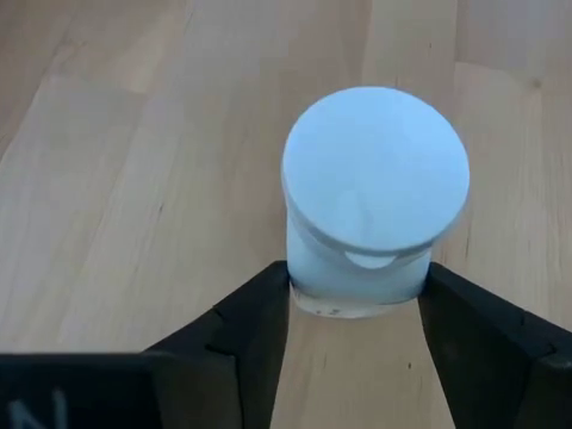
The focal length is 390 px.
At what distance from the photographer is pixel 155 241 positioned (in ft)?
0.519

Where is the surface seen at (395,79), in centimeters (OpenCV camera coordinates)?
(5.4, -6.7, 18.7)

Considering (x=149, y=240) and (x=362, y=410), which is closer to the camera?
(x=362, y=410)

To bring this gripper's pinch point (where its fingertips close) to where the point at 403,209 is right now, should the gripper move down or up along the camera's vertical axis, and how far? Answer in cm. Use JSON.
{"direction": "up", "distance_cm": 2.1}

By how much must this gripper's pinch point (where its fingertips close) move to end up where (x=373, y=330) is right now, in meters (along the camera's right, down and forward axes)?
(0.014, 0.025, 0.039)

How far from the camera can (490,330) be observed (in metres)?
0.065

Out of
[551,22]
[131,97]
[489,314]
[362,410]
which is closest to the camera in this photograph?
[489,314]

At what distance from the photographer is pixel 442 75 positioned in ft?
0.619

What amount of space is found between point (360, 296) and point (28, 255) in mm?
133

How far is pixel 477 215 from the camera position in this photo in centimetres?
16.4

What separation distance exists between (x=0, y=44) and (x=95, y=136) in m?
0.067

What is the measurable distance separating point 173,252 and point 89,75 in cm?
9.4

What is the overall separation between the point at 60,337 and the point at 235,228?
74mm

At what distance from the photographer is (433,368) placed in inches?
5.61

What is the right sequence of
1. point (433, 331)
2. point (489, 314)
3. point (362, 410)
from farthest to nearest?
point (362, 410) → point (433, 331) → point (489, 314)

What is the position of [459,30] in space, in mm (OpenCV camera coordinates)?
(93, -99, 199)

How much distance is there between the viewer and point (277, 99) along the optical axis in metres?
0.181

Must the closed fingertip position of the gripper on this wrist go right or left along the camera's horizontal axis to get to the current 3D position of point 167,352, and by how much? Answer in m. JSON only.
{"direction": "left", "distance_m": 0.039}

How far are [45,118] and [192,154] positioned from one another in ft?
0.214

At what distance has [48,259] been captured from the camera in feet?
0.509

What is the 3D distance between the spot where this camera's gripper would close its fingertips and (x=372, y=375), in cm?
5.4

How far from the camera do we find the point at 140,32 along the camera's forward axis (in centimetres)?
19.2

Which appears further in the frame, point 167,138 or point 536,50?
point 536,50

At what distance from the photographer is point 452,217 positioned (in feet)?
0.243

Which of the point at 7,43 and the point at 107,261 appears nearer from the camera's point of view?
the point at 107,261

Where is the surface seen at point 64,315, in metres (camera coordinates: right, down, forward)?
(-0.081, 0.037, 0.148)

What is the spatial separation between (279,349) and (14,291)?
115 mm
